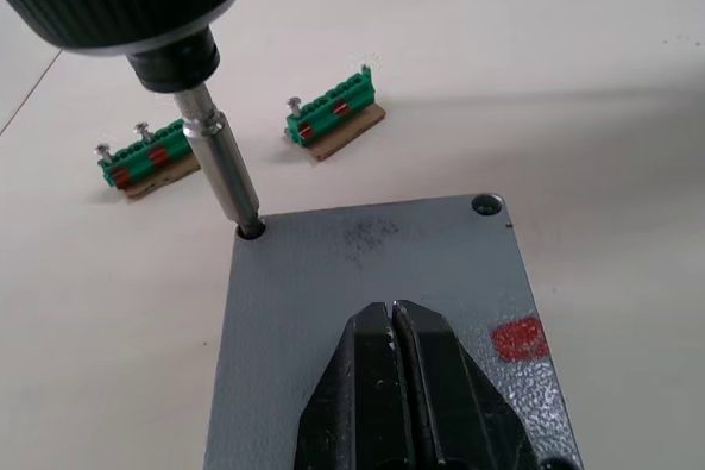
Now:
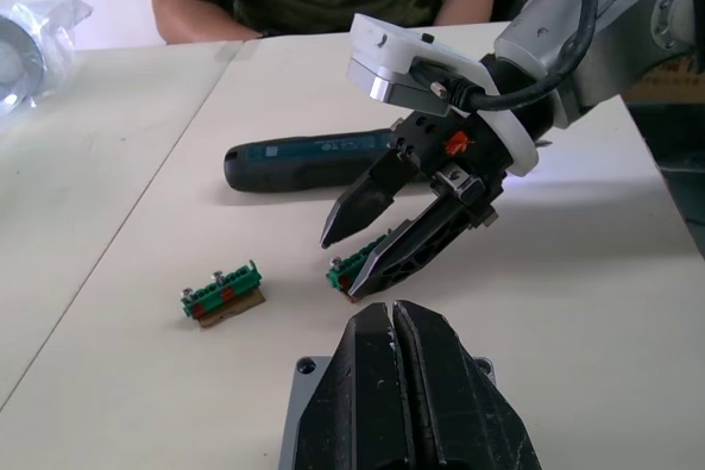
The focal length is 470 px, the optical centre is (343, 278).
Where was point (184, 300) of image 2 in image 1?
[102, 162]
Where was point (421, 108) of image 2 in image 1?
out of view
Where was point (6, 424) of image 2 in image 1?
out of view
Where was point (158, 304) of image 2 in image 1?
[77, 174]
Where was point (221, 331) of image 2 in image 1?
[153, 203]
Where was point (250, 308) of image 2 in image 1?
[189, 174]
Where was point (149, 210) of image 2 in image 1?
[69, 69]
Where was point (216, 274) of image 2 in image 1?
[140, 126]
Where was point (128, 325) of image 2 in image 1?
[39, 201]
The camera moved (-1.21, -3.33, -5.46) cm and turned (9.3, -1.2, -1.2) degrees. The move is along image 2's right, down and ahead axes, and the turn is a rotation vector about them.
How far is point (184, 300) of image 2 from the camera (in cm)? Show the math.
In image 1: (102, 162)
Lens distortion: small
Corrected for the turn = (102, 162) rotated by (-9.3, 1.2, 1.2) degrees = (122, 237)
Shift in y = 237 - 300 = -63 px
Pixels from centre = 237 - 278 = -41 px
Depth = (focal length * move down - pixels from centre * move ahead) / shift = (470 * (-3.33) - (-41) * (-5.46)) / (-63) = (-1565.1 - 223.86) / (-63) = -1788.96 / (-63) = 28.4 cm
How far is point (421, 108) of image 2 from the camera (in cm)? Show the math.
In image 1: out of view, so can't triangulate
Depth ~ 21.9 cm
